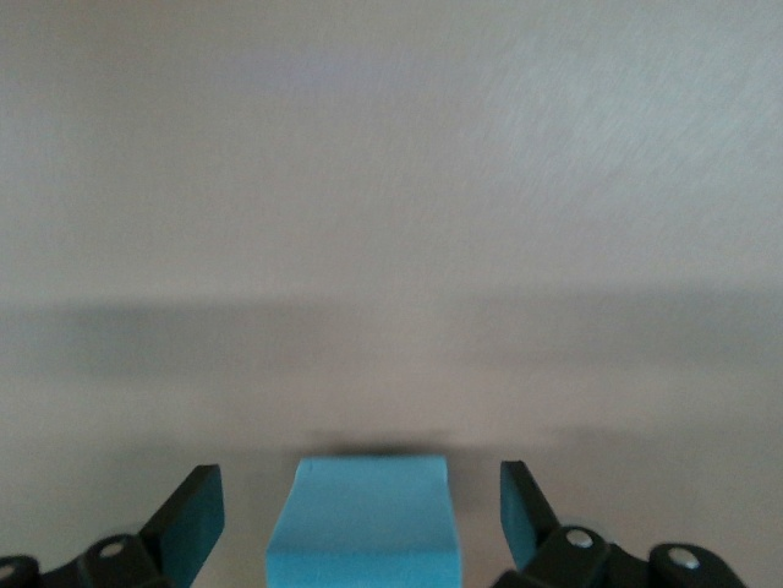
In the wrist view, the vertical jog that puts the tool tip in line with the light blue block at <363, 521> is 13 mm down.
